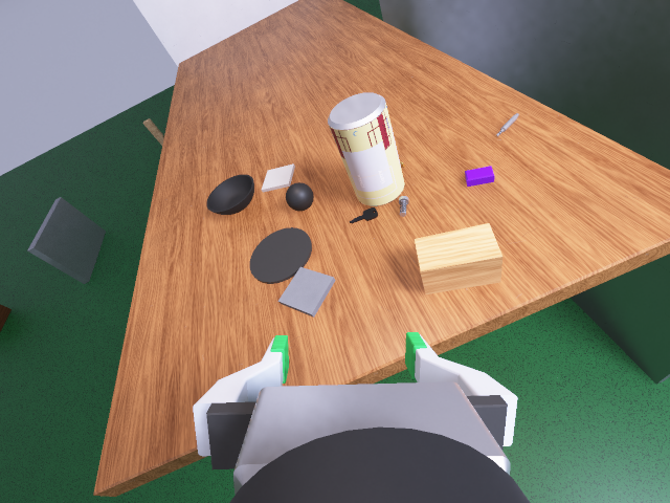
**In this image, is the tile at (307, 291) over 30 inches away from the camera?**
no

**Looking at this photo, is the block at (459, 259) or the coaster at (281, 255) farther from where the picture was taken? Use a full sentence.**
Checking the block at (459, 259) against the coaster at (281, 255), the farther from the camera turns out to be the coaster.

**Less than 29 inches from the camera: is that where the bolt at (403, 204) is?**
yes

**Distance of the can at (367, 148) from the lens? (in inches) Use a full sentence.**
The can at (367, 148) appears at a camera distance of 13.8 inches.

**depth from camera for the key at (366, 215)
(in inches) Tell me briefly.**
The key at (366, 215) is at a depth of 16.3 inches.

